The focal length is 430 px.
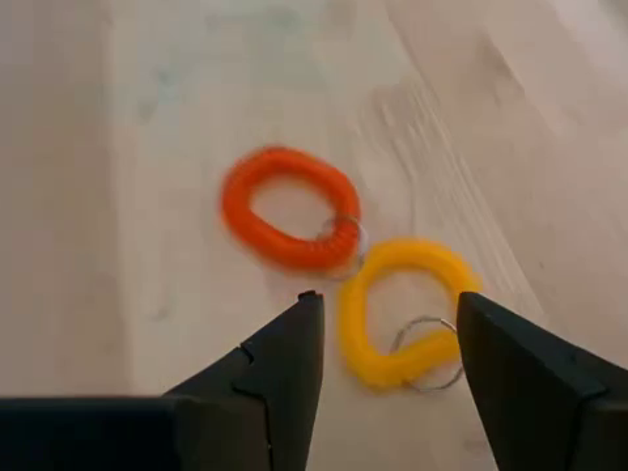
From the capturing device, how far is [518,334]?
7.6 centimetres

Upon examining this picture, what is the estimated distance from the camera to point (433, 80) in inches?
7.87

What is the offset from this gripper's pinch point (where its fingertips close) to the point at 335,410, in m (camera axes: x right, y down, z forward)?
(-0.013, 0.035, 0.022)

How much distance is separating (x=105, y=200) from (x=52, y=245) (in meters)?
0.023

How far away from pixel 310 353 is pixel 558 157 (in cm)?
15.6

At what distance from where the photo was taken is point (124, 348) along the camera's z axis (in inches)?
5.49

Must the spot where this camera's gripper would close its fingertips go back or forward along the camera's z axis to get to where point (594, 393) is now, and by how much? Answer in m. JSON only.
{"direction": "back", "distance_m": 0.053}

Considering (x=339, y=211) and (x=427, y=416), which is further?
(x=339, y=211)

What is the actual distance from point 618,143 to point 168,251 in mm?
200

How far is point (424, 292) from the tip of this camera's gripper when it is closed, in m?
0.045

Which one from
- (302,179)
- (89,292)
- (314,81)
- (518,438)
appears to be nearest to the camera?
(518,438)

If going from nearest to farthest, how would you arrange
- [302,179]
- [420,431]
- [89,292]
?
[420,431] < [89,292] < [302,179]

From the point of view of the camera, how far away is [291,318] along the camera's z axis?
87 millimetres

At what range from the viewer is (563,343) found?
0.234 feet

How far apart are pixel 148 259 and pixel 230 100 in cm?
8.1

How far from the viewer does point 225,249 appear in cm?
15.7

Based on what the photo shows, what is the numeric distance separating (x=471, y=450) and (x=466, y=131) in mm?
130

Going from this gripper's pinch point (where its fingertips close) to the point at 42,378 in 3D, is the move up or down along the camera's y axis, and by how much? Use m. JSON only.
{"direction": "down", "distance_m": 0.025}

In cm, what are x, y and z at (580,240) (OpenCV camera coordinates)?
(10.6, 0.2, 15.9)

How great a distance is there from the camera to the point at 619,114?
0.626 feet

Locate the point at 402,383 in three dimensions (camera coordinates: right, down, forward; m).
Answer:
(0.029, 0.048, 0.133)

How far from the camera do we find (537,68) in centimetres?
20.5

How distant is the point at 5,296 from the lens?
0.484 feet

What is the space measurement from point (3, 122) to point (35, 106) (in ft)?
0.045

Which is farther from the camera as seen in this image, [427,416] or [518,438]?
[427,416]

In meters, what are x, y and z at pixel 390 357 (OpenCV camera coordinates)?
(0.025, 0.040, 0.134)

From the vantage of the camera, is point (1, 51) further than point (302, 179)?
Yes
